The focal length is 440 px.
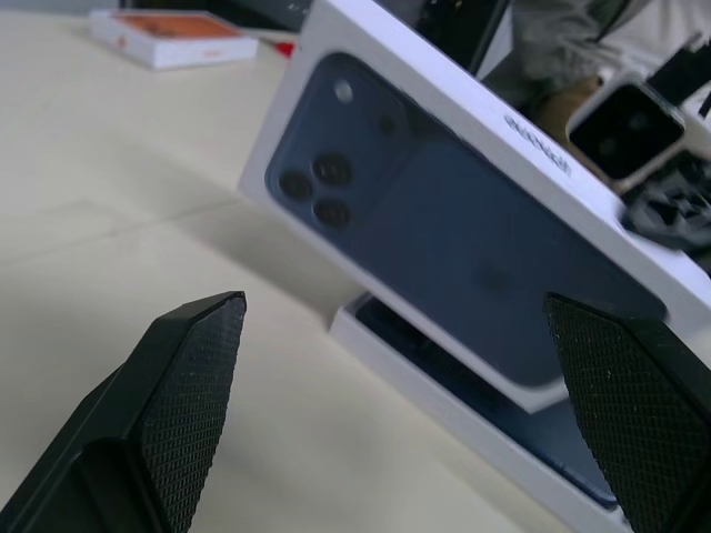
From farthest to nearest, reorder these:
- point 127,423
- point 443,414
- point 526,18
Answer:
point 526,18 > point 443,414 > point 127,423

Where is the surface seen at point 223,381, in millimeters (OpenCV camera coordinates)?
(-27, 23, 89)

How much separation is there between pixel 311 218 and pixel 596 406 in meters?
0.15

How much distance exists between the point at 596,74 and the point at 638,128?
790mm

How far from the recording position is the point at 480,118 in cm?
15.6

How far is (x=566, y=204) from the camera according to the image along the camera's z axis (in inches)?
6.19

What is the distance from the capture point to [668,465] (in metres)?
0.06

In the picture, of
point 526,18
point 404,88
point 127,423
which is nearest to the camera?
point 127,423

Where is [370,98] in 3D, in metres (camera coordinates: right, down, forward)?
(0.006, -0.066, 0.170)

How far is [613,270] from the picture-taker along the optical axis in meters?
0.16

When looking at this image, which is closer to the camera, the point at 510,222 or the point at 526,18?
the point at 510,222

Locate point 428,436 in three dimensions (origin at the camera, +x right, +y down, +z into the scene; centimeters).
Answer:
(3.8, 9.0, 23.1)

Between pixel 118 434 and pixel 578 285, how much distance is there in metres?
0.17

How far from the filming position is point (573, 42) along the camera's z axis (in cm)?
84.7

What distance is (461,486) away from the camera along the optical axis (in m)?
0.21

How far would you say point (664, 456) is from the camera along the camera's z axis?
63 mm

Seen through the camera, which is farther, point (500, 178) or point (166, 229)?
point (166, 229)

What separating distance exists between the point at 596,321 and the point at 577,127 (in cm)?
19.3

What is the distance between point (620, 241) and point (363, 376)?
0.483ft

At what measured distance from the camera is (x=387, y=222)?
0.19 m

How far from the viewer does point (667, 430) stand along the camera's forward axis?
6.3 centimetres

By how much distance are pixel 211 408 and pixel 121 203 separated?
0.27 meters
